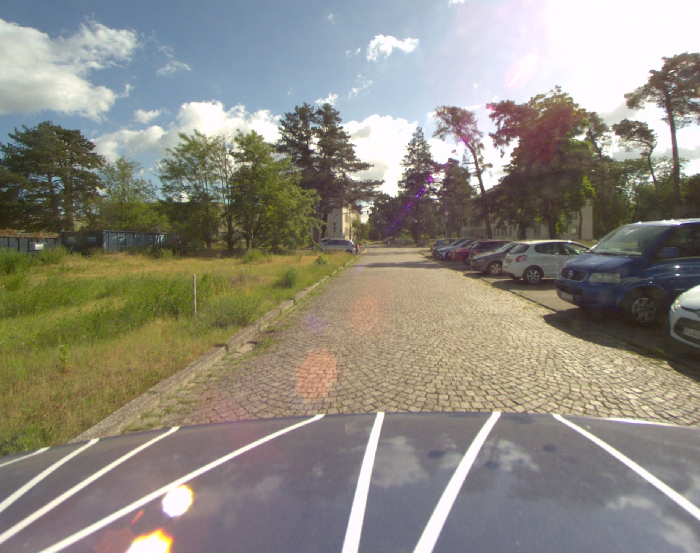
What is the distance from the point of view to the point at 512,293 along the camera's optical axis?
10509 millimetres

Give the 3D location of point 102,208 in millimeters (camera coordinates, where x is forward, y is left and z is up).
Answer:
(52439, 35455, 10087)

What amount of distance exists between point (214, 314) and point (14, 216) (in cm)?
5695

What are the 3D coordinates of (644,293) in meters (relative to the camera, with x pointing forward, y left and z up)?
(5.59, -5.18, -0.30)

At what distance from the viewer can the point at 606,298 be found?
5.71m

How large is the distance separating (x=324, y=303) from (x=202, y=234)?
777 inches

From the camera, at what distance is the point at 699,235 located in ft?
18.1

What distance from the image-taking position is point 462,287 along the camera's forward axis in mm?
11847

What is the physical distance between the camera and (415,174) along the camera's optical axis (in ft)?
226

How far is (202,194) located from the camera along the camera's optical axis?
2663 cm

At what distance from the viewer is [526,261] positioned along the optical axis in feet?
36.0

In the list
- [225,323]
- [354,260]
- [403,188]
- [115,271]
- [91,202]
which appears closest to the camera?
[225,323]

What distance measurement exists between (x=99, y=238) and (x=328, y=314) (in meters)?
20.5

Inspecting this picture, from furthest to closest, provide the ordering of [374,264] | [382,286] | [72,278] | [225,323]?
[374,264], [72,278], [382,286], [225,323]

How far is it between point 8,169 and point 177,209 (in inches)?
1373

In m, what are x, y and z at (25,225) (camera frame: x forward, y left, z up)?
(54.27, 46.96, 7.74)

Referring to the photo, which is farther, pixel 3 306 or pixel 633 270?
pixel 3 306

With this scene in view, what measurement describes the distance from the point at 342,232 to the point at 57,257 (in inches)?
2466

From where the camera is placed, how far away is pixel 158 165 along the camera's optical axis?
2716 cm

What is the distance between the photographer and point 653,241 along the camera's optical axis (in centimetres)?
689

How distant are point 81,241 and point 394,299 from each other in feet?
70.3

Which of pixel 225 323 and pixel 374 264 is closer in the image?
pixel 225 323

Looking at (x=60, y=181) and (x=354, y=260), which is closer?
(x=354, y=260)
